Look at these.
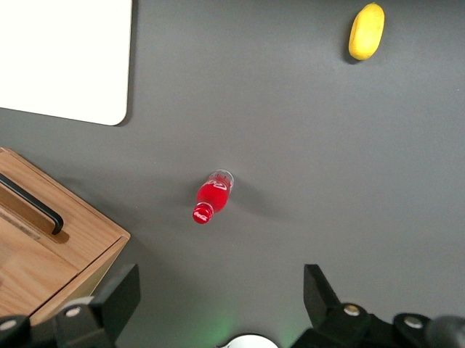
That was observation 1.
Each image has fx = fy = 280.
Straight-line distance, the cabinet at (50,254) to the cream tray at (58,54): 39 centimeters.
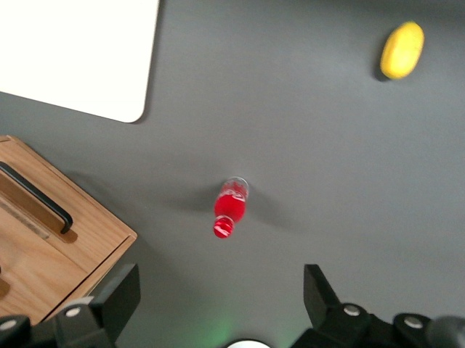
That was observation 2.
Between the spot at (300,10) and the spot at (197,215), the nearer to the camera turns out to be the spot at (300,10).
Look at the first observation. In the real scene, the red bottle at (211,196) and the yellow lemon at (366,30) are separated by 39 centimeters, point to point.
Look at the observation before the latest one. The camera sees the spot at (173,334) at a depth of 71 centimeters.
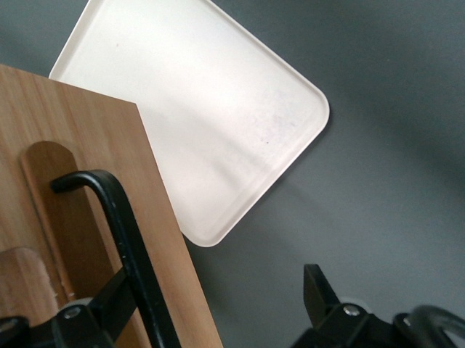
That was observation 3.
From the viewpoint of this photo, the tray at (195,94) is 39 centimeters away.
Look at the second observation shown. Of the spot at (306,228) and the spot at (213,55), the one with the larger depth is the spot at (306,228).
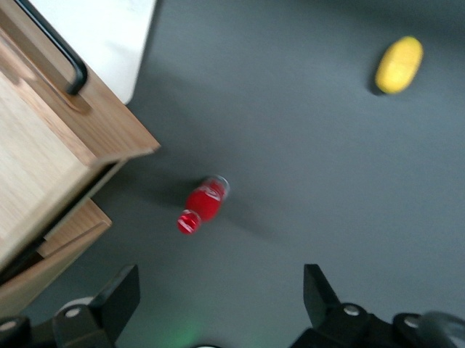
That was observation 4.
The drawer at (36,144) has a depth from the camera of 25 centimeters.
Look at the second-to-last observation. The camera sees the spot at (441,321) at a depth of 33 centimeters.
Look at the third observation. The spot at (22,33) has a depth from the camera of 46 centimeters.
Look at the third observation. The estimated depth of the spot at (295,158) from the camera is 36 centimeters.
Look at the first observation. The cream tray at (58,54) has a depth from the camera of 56 centimeters.
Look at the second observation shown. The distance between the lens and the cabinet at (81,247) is 50 centimeters.
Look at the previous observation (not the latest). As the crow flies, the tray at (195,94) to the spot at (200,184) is 13 centimeters.
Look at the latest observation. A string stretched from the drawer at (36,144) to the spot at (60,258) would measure 30 centimeters.
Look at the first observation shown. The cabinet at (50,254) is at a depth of 47 centimeters.
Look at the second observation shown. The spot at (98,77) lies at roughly 54 centimeters from the camera.
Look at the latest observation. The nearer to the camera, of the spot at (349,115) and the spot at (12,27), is the spot at (12,27).
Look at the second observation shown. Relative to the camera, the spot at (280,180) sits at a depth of 58 centimeters.
